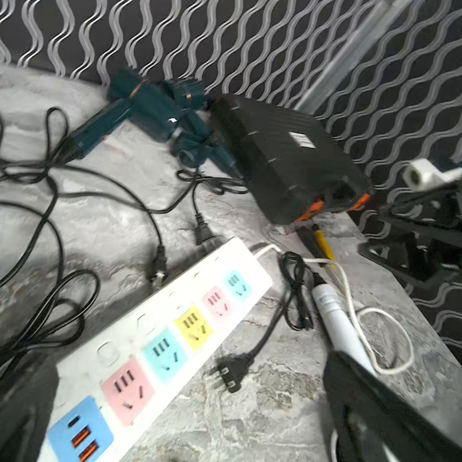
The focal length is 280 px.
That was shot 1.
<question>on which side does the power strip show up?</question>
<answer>Left</answer>
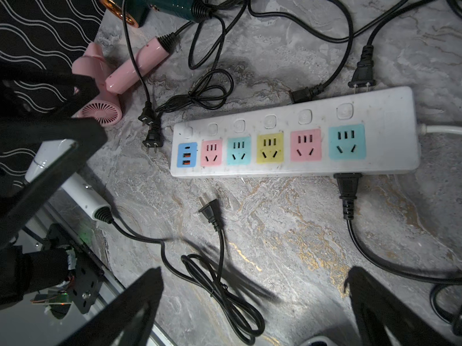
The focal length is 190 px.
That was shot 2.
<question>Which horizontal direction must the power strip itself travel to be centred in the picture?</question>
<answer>Left</answer>
